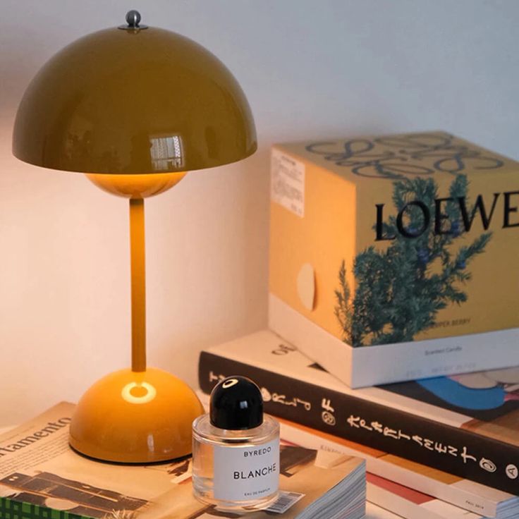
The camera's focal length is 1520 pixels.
The estimated width of the black perfume cap at [236, 404] is 3.8 centimeters.
A gripper closing on the perfume bottle at [236, 450] needs an opening of about 6.2 centimeters.
Along the camera's viewing axis, the black perfume cap at [236, 404] is 109.4 centimeters out.
Based on the photo, the length of the perfume bottle at [236, 450] is estimated at 9.7 centimeters.
From the image, the width of the lamp stem at [138, 284] is estimated at 1.1 centimeters.
The physical length of the lamp stem at [138, 284] comes to roughly 13.8 centimeters.
